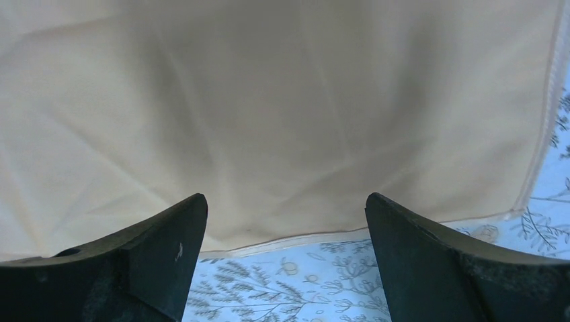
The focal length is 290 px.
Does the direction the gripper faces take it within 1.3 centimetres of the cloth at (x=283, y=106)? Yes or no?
no

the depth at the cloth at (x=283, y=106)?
It's 15.2 centimetres away.

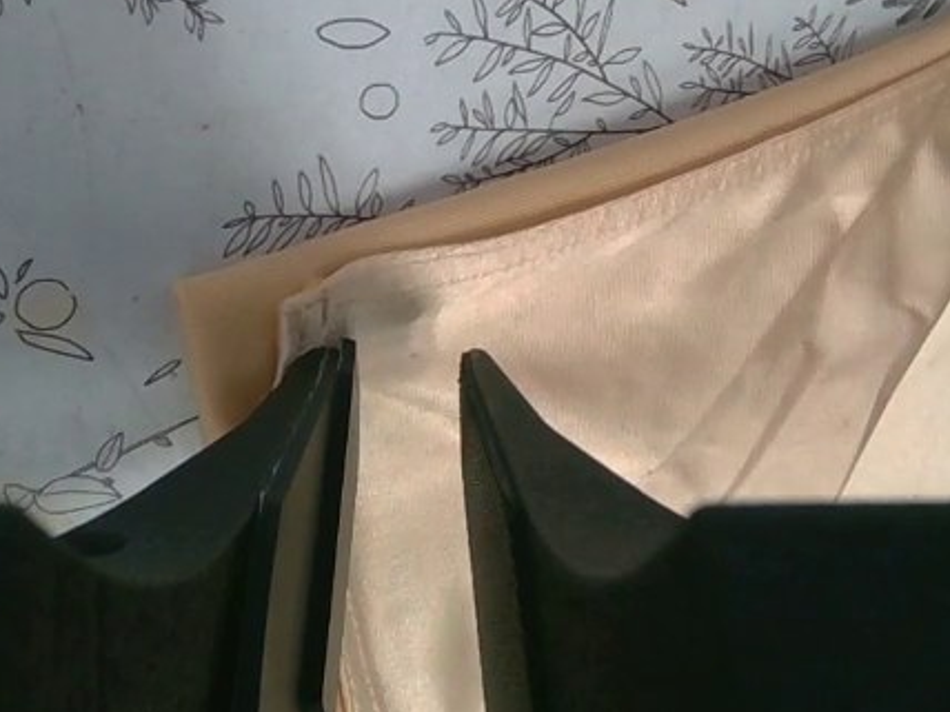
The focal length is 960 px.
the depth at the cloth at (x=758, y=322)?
It's 20.8 centimetres away.

